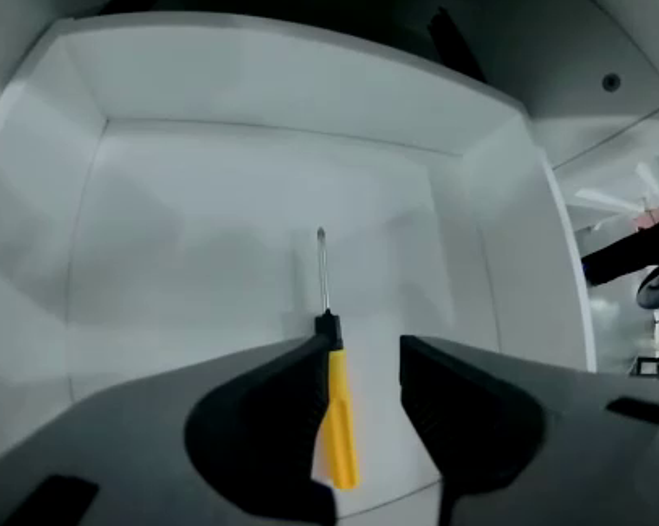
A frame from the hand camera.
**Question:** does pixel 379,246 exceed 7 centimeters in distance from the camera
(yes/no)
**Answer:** Yes.

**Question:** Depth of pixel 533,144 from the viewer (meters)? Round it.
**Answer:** 0.13 meters.

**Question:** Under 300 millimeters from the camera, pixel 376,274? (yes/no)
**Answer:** Yes.

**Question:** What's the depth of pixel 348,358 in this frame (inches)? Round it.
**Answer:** 6 inches.

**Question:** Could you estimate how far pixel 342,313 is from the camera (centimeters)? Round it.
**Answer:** 16 centimeters.

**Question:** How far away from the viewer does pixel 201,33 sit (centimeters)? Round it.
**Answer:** 8 centimeters.

